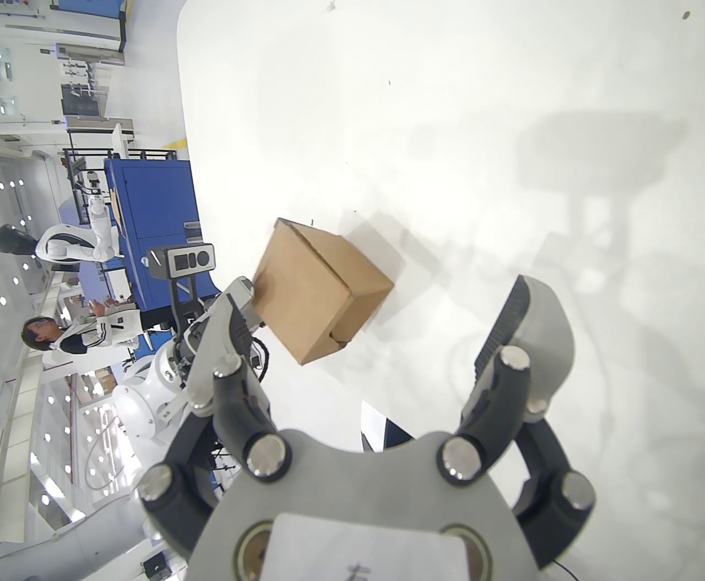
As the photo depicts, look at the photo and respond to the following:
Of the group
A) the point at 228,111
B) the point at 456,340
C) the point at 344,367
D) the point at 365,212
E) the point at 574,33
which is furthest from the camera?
the point at 228,111

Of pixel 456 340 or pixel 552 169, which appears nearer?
pixel 552 169

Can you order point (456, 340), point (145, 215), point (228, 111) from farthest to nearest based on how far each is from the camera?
point (145, 215)
point (228, 111)
point (456, 340)

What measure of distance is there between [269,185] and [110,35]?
5833 mm

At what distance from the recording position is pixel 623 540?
157 millimetres

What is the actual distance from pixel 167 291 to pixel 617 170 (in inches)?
57.72

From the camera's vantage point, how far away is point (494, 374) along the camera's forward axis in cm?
7.2

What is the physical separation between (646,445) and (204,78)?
28.05 inches

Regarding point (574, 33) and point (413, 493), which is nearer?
point (413, 493)

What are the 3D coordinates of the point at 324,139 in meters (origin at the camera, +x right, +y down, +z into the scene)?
(-0.041, -0.142, 0.272)

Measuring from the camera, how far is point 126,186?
0.964 meters

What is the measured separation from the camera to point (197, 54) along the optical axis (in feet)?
1.472

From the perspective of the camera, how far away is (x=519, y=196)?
16.5 cm

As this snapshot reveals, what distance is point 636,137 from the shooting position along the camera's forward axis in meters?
0.123

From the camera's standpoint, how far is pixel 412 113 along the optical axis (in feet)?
0.659

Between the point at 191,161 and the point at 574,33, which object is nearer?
the point at 574,33

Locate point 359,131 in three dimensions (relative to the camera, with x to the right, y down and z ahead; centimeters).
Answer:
(-0.3, -13.1, 23.9)

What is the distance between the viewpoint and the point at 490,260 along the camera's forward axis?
18.6 cm

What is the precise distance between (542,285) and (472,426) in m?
0.054

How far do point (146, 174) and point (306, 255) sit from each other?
1.224 metres

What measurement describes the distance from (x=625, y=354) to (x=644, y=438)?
54 millimetres

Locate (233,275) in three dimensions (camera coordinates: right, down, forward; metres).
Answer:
(-0.272, 0.000, 0.543)

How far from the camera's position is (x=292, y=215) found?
1.127 ft
